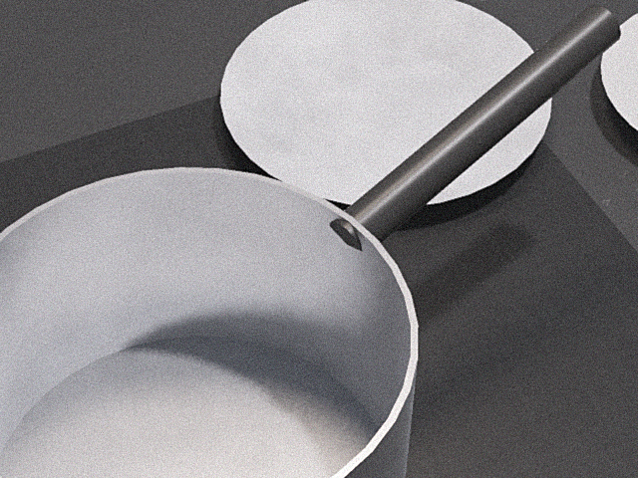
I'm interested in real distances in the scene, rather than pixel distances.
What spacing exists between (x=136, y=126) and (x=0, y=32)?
0.407ft

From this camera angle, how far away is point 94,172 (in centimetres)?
93.1

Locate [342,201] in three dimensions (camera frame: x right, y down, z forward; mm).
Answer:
(12, -20, 891)

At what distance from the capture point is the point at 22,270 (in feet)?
2.489

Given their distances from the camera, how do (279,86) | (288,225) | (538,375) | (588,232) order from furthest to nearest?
(279,86), (588,232), (538,375), (288,225)

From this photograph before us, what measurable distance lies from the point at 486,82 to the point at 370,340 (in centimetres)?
25.1

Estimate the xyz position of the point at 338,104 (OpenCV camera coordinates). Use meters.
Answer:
(0.011, -0.077, 0.965)

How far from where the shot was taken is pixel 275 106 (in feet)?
3.141

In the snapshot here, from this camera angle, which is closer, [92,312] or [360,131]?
[92,312]

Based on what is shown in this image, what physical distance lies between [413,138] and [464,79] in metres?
0.060

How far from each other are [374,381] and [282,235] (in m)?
0.081

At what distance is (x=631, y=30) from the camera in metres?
0.989

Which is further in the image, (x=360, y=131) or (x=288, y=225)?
(x=360, y=131)

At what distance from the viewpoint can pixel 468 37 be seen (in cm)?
99.4

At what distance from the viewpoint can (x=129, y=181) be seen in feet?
2.506

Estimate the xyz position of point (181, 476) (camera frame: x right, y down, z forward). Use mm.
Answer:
(-64, 111, 784)

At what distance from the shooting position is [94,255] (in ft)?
2.578

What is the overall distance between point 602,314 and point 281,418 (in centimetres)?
17.7

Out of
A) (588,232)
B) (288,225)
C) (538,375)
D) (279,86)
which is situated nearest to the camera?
(288,225)

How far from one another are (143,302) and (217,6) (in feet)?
0.913

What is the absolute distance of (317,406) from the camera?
0.812m

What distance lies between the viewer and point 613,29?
797 mm
